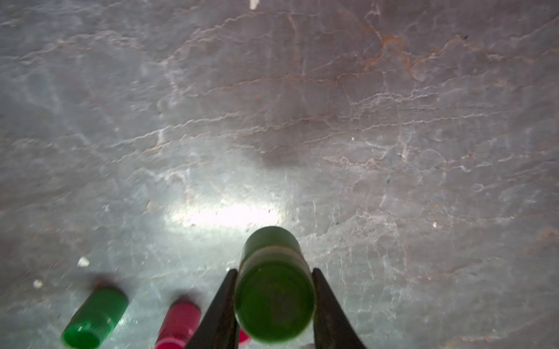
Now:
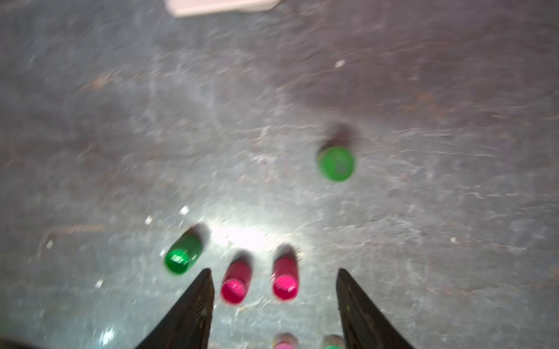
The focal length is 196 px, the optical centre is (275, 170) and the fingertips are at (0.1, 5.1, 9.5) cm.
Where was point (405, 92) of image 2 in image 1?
[363, 38]
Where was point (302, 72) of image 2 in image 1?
[194, 27]
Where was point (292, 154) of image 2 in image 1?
[213, 161]
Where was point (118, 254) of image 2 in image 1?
[15, 329]
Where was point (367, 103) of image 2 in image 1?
[309, 66]
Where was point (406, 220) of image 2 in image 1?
[379, 214]
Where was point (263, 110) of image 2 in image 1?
[149, 102]
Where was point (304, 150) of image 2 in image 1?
[228, 152]
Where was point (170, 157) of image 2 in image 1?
[29, 198]
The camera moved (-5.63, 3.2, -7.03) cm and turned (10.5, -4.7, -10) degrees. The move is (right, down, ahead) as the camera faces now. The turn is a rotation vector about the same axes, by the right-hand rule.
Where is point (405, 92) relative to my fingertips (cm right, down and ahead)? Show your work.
Match in image 1: (363, 38)
Lens distortion: small
Without the rotation = (363, 38) rotated by (-10.5, 4.7, 10) degrees = (392, 98)
Parallax in x = 392 - 405 = -13 px
Pixels from centre = 392 - 275 = 117 px
Depth = (focal length * move right - pixels from centre * move ahead) / parallax = (196 * (-5.63) - 117 * (-7.03)) / (-13) = (-1103.48 - (-822.51)) / (-13) = -280.97 / (-13) = 21.6 cm
Right of the camera ~ 14.2 cm
Down from the camera ~ -8.0 cm
Offset = (right, down, depth) - fingertips = (14.2, -8.0, 21.6) - (0.1, 5.1, 9.5) = (14.1, -13.1, 12.1) cm
Would closing now pinch that exact spot? no
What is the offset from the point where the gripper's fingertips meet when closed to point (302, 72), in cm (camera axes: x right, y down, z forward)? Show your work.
Match in image 1: (194, 27)
Lens distortion: small
Without the rotation = (194, 27) rotated by (-10.5, 4.7, 10) degrees = (239, 70)
Parallax in x = 239 - 302 = -63 px
Pixels from centre = 239 - 275 = -36 px
Depth = (focal length * move right - pixels from centre * move ahead) / parallax = (196 * (-5.63) - (-36) * (-7.03)) / (-63) = (-1103.48 - 253.08) / (-63) = -1356.56 / (-63) = 21.5 cm
Right of the camera ~ 2.8 cm
Down from the camera ~ -10.0 cm
Offset = (right, down, depth) - fingertips = (2.8, -10.0, 21.5) - (0.1, 5.1, 9.5) = (2.7, -15.1, 12.0) cm
Would closing now pinch that exact spot? no
